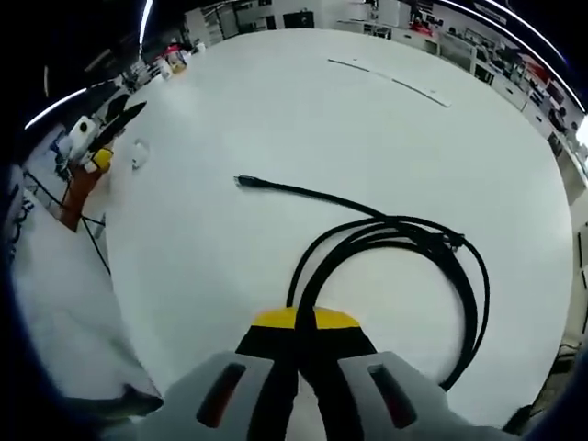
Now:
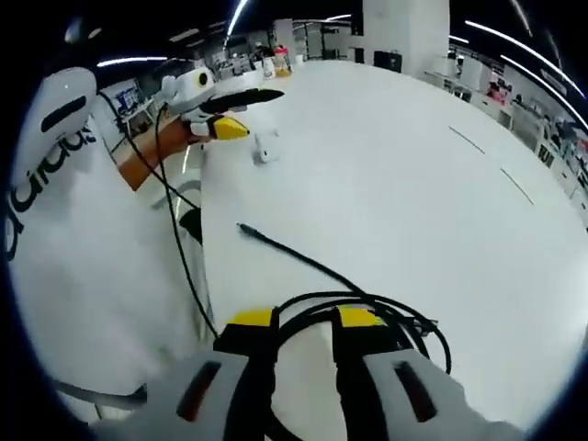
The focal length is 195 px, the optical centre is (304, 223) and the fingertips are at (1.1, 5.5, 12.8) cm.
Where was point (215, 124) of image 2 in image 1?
[95, 159]
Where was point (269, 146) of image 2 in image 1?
[135, 153]
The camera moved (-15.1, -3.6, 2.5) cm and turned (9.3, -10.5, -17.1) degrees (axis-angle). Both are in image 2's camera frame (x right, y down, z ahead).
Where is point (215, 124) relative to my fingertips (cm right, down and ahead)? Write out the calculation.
In image 1: (95, 159)
Lens distortion: too large to triangulate
Depth by eye ≈ 21.5 cm
Right of the camera ≈ -11.9 cm
Down from the camera ≈ -13.2 cm
From the fingertips = (right, down, depth) - fingertips = (-11.9, -13.2, 21.5) - (1.1, 5.5, 12.8) = (-13.0, -18.7, 8.7) cm
Between the fingers? no
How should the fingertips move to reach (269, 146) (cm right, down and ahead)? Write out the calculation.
In image 1: (135, 153)
Lens distortion: too large to triangulate
Depth by eye ≈ 26.6 cm
Right of the camera ≈ -5.1 cm
Down from the camera ≈ -11.3 cm
From the fingertips = (right, down, depth) - fingertips = (-5.1, -11.3, 26.6) - (1.1, 5.5, 12.8) = (-6.2, -16.8, 13.8) cm
Between the fingers? no
